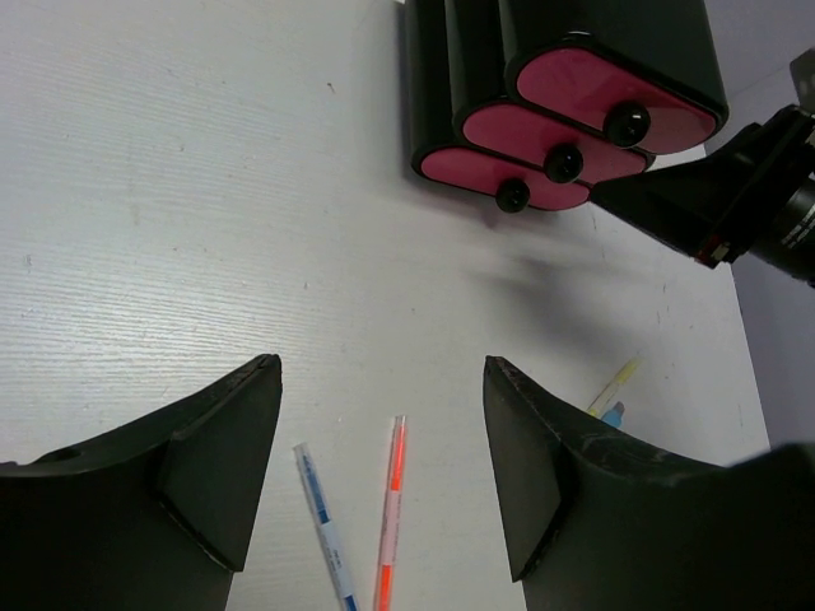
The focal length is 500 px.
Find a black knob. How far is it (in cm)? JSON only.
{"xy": [627, 126], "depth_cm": 33.5}
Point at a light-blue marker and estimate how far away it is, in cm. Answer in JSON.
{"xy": [338, 569], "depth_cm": 32.1}
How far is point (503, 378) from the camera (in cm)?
12.1
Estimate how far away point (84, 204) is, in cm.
30.4
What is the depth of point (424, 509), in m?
0.367
